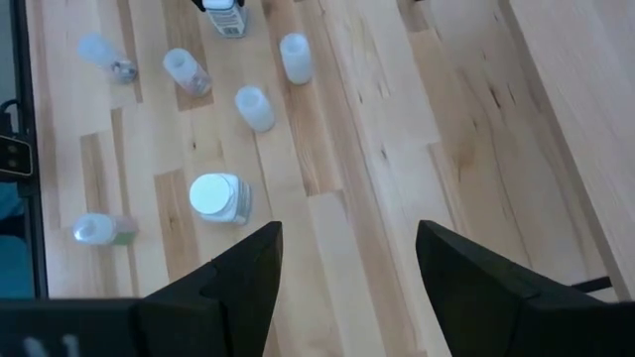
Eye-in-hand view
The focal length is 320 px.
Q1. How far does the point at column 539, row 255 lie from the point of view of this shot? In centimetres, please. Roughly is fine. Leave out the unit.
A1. 36

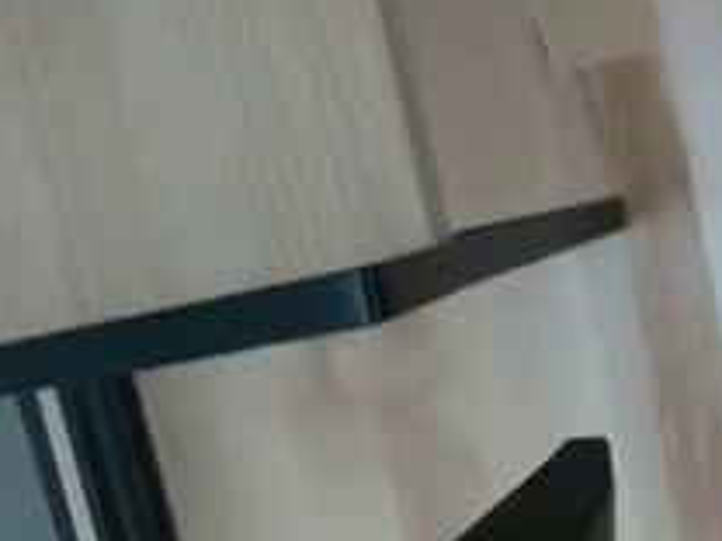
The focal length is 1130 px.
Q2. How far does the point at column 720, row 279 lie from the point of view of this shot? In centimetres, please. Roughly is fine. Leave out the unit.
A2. 35

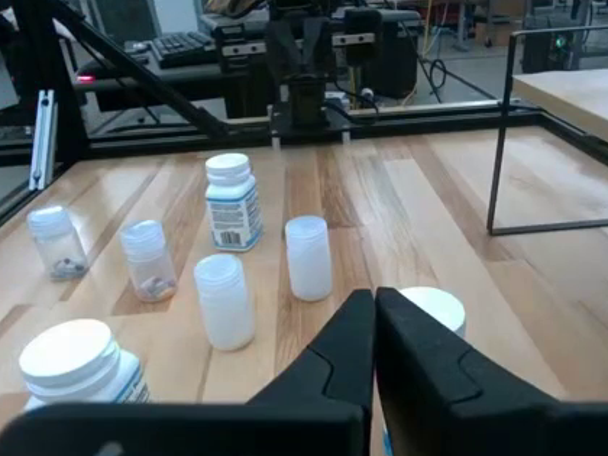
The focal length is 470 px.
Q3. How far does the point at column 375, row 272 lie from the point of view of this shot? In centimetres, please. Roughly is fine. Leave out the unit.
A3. 40

